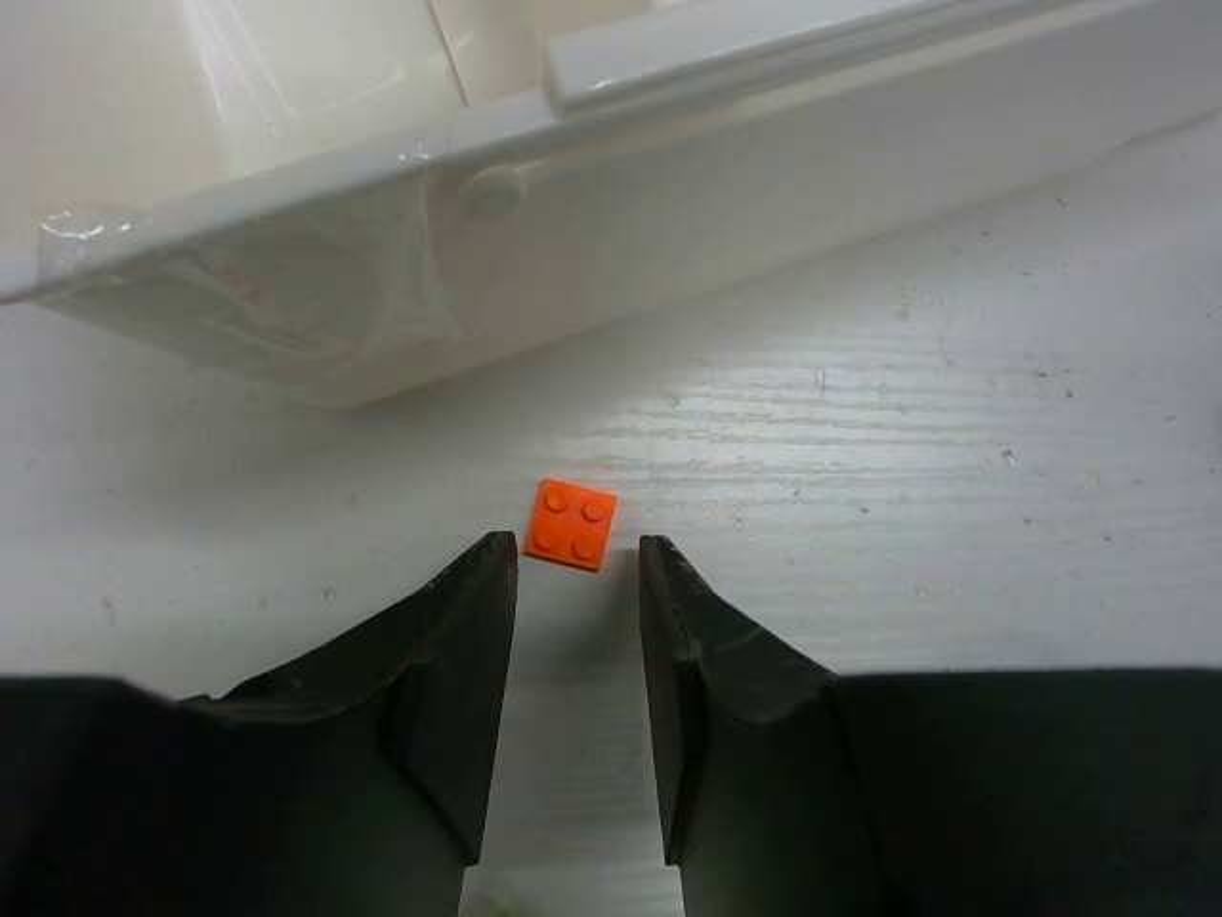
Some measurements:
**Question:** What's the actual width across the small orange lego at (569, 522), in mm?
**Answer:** 17 millimetres or so.

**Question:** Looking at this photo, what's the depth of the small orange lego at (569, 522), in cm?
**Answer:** About 15.6 centimetres from the camera.

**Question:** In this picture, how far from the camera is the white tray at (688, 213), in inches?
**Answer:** I'd estimate 4.3 inches.

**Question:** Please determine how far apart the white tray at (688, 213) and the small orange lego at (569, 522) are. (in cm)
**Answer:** Straight line: 7.1 centimetres.

